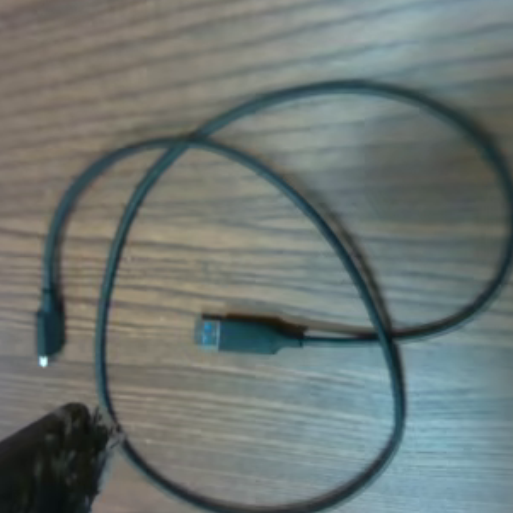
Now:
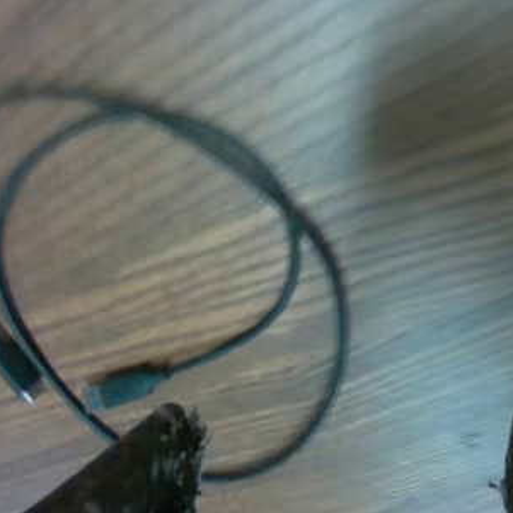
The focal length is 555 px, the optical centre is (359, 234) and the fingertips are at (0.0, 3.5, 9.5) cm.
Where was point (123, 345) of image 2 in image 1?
[235, 294]
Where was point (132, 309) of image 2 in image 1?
[266, 262]
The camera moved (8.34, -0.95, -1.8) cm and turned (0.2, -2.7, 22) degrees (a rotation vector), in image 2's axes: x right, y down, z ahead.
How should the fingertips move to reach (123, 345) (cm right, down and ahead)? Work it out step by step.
Match in image 1: (235, 294)
Lens distortion: small
Corrected for the turn = (235, 294) rotated by (-0.2, 2.7, -22) degrees = (293, 332)
Shift in x = 293 - 123 = 170 px
Pixels from centre = 293 - 359 = -66 px
Depth = (focal length * move right - pixels from centre * move ahead) / shift = (555 * 8.34 - (-66) * (-1.8)) / 170 = (4628.7 - 118.8) / 170 = 4509.9 / 170 = 26.5 cm
Right of the camera = (x - centre x) * depth / focal length = (123 - 359) * 26.5 / 555 = -11.3 cm
Down from the camera = (y - centre y) * depth / focal length = (345 - 234) * 26.5 / 555 = 5.3 cm
From the fingertips = (right, down, depth) - fingertips = (-11.3, 5.3, 26.5) - (0.0, 3.5, 9.5) = (-11.3, 1.8, 17.0) cm
Between the fingers? no
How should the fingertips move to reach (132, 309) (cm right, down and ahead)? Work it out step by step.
Match in image 1: (266, 262)
Lens distortion: small
Corrected for the turn = (266, 262) rotated by (-0.2, 2.7, -22) degrees = (310, 291)
Shift in x = 310 - 132 = 178 px
Pixels from centre = 310 - 359 = -49 px
Depth = (focal length * move right - pixels from centre * move ahead) / shift = (555 * 8.34 - (-49) * (-1.8)) / 178 = (4628.7 - 88.2) / 178 = 4540.5 / 178 = 25.5 cm
Right of the camera = (x - centre x) * depth / focal length = (132 - 359) * 25.5 / 555 = -10.4 cm
Down from the camera = (y - centre y) * depth / focal length = (309 - 234) * 25.5 / 555 = 3.4 cm
From the fingertips = (right, down, depth) - fingertips = (-10.4, 3.4, 25.5) - (0.0, 3.5, 9.5) = (-10.4, -0.1, 16.0) cm
Between the fingers? no
